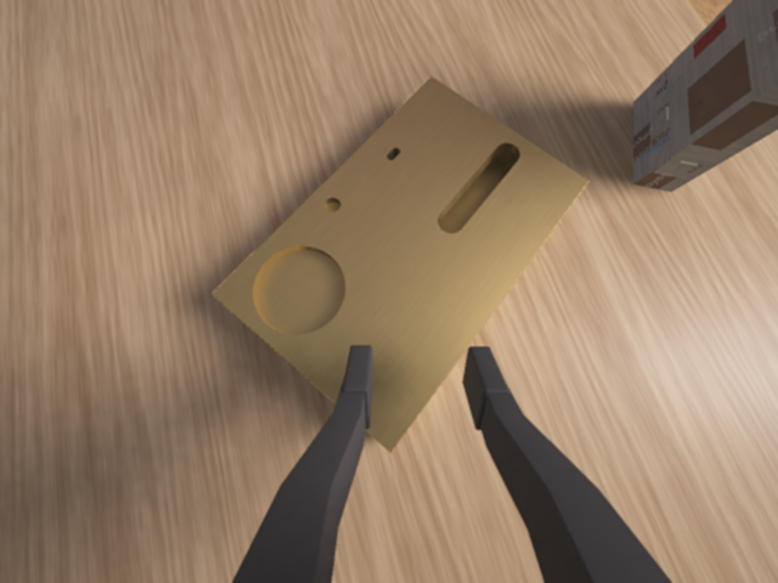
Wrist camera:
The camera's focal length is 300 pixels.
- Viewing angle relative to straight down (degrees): 14
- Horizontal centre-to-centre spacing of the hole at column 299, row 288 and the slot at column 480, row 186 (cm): 9.6
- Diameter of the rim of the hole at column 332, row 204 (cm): 0.7
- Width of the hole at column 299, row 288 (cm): 3.9
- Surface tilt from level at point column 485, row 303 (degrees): 0
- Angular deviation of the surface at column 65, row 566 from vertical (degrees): 90
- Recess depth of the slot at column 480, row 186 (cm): 1.5
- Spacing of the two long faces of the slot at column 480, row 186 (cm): 1.2
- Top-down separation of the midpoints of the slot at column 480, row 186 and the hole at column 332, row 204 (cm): 7.0
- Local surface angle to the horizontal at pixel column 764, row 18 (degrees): 90
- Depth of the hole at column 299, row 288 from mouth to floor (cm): 0.4
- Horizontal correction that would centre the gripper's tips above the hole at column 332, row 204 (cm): 7.9
